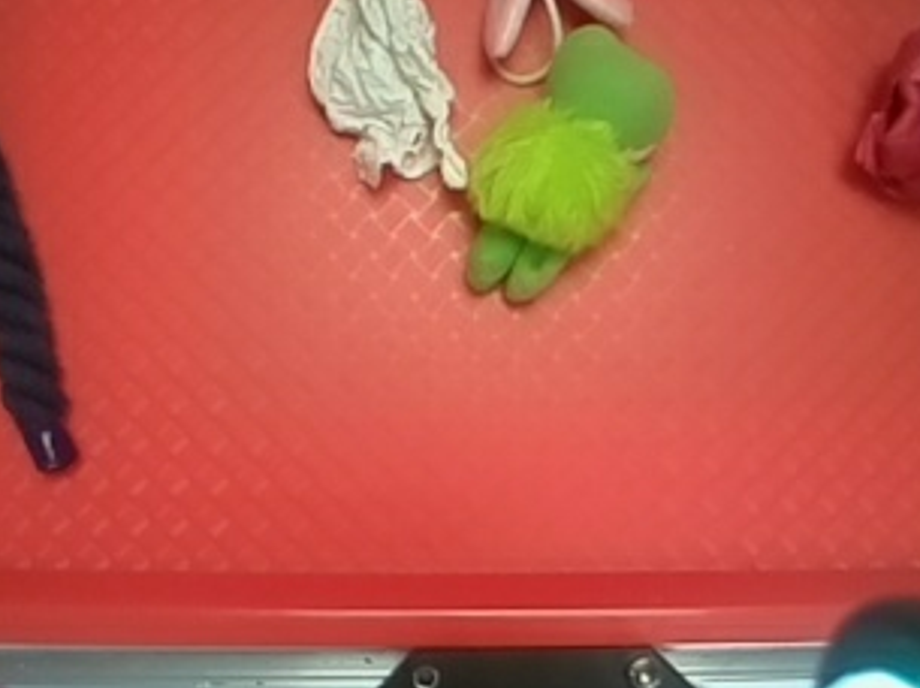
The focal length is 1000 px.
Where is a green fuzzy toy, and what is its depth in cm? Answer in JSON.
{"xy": [562, 170], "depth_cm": 26.1}
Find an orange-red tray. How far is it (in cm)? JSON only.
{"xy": [812, 399], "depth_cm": 29.4}
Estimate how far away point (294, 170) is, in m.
0.291
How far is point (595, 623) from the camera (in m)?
0.275
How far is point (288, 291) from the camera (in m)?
0.290
